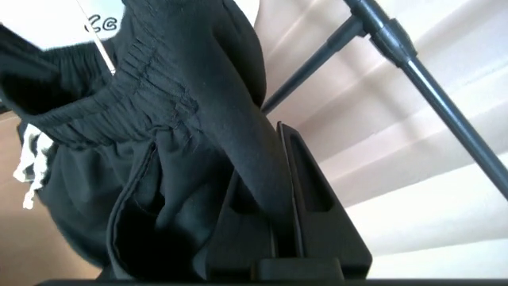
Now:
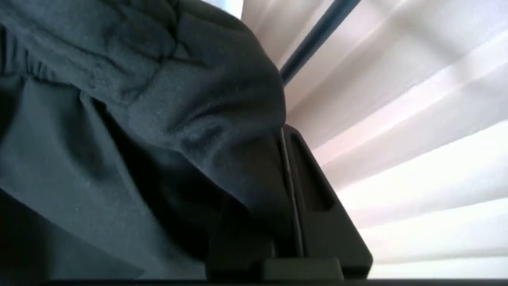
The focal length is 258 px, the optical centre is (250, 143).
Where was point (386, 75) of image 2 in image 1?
[353, 122]
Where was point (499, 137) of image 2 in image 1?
[432, 187]
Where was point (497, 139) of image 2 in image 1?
[431, 188]
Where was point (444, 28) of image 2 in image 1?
[397, 95]
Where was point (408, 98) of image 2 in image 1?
[368, 144]
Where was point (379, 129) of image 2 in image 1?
[344, 167]
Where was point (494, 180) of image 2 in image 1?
[428, 224]
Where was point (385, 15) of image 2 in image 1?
[358, 77]
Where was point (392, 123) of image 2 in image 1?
[354, 163]
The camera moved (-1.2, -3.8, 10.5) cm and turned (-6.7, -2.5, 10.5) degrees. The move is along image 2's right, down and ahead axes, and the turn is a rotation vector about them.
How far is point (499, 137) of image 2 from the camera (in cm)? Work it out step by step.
Same point in image 1: (432, 187)
Lens distortion: too large to triangulate
Depth ≈ 48.4 cm
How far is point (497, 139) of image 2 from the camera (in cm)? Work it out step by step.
Same point in image 1: (431, 188)
Lens distortion: too large to triangulate
Depth ≈ 48.7 cm
